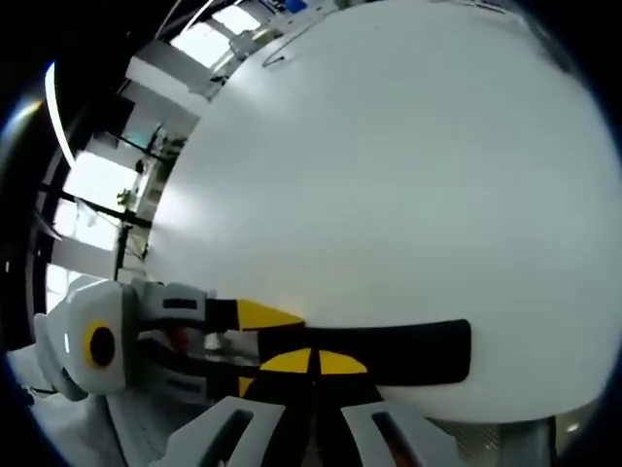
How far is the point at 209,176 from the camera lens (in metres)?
0.34

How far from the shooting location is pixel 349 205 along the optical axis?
0.16 m

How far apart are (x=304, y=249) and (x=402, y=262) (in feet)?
0.26

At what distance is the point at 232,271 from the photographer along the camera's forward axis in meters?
0.22

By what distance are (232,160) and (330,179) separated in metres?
0.21

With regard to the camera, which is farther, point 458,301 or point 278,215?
point 278,215

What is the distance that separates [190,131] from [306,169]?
477.2 centimetres

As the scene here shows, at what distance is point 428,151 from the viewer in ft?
0.42

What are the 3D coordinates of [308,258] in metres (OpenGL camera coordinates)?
(-0.003, -0.005, -0.167)

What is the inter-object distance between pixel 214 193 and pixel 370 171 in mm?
256

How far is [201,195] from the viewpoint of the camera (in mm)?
332

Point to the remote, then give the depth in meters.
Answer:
(398, 350), 0.105 meters

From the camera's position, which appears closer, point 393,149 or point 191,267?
point 393,149

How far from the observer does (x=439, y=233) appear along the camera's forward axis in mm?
116

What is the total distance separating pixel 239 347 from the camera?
185 millimetres

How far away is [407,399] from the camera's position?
0.10 meters

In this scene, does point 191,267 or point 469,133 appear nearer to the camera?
point 469,133

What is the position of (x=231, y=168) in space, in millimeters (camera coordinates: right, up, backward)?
(-127, 131, -288)
